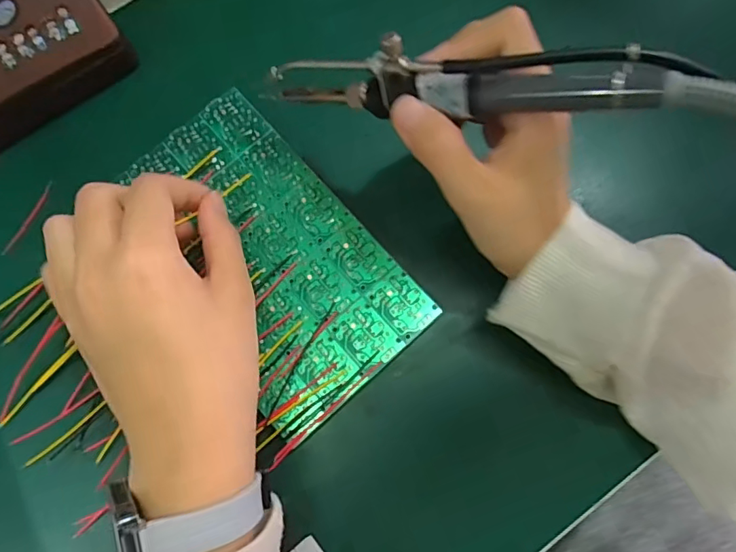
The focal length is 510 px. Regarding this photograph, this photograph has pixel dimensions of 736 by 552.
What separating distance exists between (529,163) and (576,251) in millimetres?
49

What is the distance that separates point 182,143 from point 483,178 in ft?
0.57

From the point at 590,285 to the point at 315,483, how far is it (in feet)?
0.55

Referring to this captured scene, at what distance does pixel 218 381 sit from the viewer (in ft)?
0.65

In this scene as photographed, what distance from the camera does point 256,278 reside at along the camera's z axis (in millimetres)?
271

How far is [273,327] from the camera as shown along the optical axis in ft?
0.87

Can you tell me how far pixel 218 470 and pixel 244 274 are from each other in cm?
8.3

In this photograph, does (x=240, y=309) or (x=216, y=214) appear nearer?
(x=240, y=309)

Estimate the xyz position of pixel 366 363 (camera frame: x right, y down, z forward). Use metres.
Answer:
(-0.001, 0.045, 0.261)

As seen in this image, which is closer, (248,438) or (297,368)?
(248,438)

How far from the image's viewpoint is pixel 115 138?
1.105 feet

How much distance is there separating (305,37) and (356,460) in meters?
0.28

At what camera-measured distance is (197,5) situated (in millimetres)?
339

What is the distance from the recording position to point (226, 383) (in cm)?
20.0

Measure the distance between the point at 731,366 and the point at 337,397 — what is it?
7.10 inches

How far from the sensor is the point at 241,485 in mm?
202

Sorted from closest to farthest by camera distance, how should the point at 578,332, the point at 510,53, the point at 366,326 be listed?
the point at 510,53, the point at 578,332, the point at 366,326

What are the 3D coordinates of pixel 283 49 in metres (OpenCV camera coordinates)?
(-0.058, -0.156, 0.356)

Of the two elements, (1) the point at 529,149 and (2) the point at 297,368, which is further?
(2) the point at 297,368

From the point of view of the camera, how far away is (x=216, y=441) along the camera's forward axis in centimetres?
19.5

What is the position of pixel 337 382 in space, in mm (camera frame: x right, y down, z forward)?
(-15, 54, 259)

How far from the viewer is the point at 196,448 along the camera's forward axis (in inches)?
7.55

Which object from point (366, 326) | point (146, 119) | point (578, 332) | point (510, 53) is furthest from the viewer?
point (146, 119)
